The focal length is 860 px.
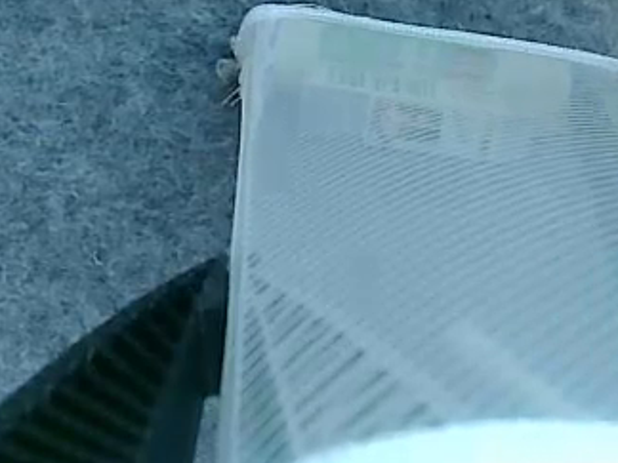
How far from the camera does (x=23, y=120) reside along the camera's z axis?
216 mm

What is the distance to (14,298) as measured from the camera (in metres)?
0.22

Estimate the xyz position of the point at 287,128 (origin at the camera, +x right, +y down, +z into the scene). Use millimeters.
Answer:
(-6, -27, 223)

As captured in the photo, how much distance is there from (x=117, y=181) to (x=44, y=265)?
0.093ft

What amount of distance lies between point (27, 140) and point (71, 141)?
0.01 meters

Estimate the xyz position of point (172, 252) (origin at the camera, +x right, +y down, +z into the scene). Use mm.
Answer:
(-36, 6, 224)

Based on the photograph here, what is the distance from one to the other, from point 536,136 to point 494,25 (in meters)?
0.03

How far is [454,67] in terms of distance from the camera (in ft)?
0.75

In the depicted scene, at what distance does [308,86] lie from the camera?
225 mm

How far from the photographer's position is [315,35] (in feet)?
0.73

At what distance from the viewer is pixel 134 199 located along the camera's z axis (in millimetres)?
221

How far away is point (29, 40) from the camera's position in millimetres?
215

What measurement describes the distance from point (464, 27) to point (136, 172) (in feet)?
0.31

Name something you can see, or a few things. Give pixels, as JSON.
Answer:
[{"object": "pouch", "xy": [506, 237]}]

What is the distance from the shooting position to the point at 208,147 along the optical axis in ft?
0.73
